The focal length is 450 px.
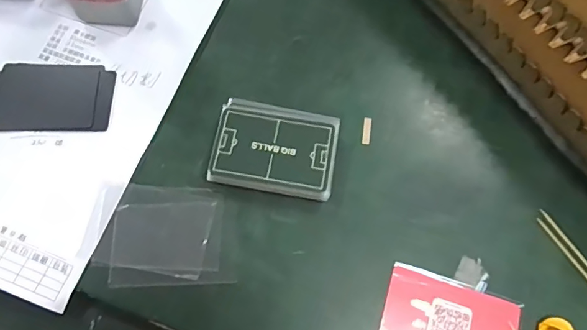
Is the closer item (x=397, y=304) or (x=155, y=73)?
(x=397, y=304)

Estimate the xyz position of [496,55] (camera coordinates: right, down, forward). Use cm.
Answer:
(15.5, -8.5, 34.9)

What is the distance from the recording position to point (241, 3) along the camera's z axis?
0.383 metres

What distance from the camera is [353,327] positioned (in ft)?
1.001

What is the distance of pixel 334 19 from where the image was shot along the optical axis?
38.0cm

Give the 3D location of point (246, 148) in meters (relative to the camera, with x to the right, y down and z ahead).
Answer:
(-0.035, -0.012, 0.325)

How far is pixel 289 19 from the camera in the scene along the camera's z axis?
0.379 meters

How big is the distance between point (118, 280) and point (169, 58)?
0.179m

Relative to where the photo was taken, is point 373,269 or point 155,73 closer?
point 373,269

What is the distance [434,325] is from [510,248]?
0.257 ft

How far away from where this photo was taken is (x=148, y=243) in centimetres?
31.6

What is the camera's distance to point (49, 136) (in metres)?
0.339

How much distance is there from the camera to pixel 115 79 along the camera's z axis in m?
0.359

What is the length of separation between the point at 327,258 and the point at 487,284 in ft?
0.360

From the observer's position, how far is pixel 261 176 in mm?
320

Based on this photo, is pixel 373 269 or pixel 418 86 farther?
pixel 418 86

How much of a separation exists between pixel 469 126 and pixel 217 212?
0.206 m

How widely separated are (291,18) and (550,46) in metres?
0.194

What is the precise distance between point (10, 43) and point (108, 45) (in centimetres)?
8.4

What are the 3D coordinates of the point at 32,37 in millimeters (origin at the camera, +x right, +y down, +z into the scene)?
(-223, -109, 370)

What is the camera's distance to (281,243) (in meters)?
0.320
